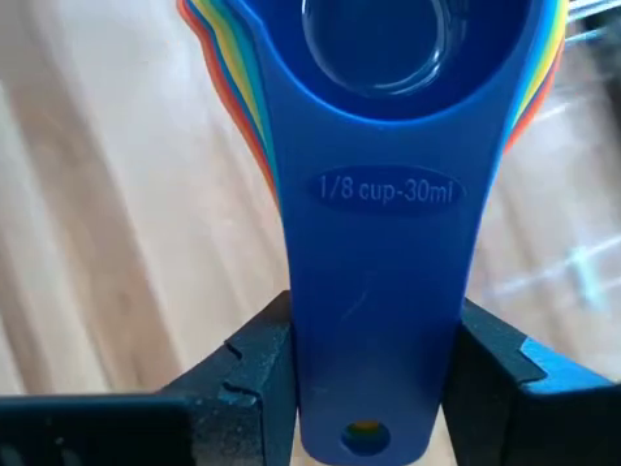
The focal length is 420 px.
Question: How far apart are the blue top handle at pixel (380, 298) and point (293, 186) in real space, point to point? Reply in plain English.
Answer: That's roughly 2.7 centimeters.

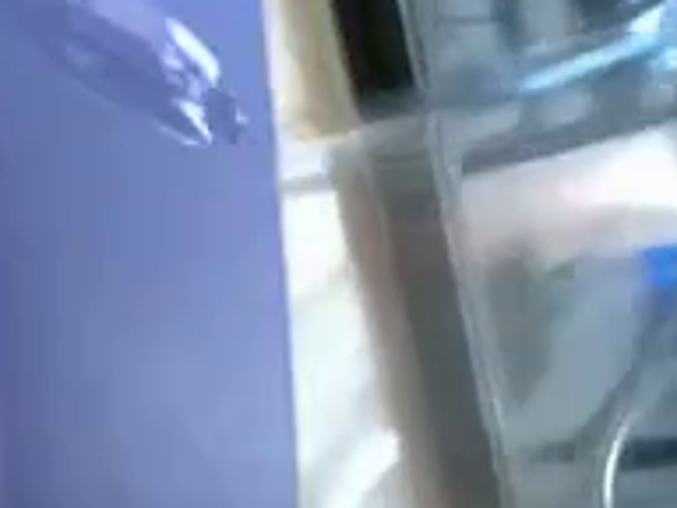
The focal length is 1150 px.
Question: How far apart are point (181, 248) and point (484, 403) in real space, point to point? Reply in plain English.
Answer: That's roughly 29.9 centimeters.

